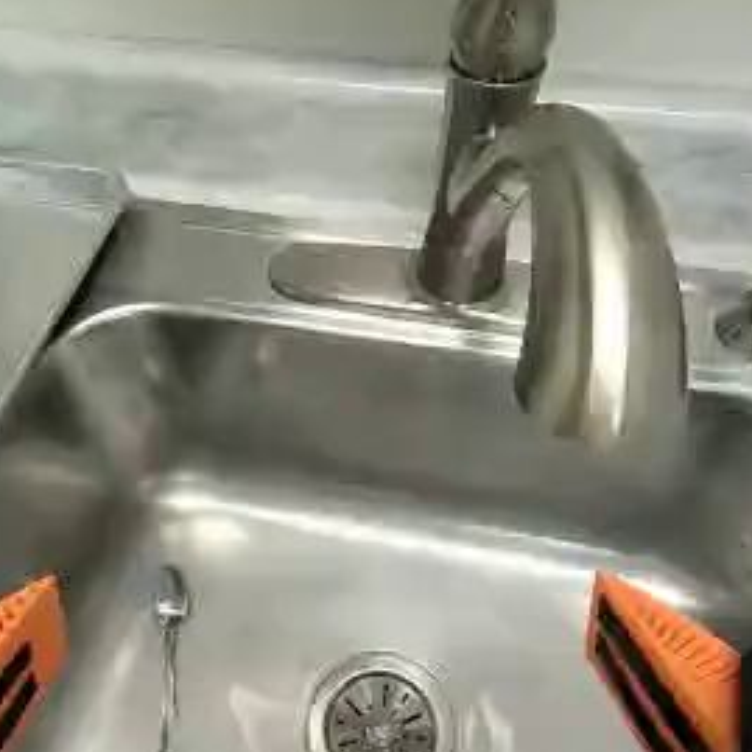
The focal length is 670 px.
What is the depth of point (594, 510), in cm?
52.6
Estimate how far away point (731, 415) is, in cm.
42.1
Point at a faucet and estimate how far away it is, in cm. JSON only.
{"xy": [602, 364], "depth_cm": 19.3}
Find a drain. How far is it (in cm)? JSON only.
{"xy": [378, 722], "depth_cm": 52.1}
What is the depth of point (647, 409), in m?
0.192
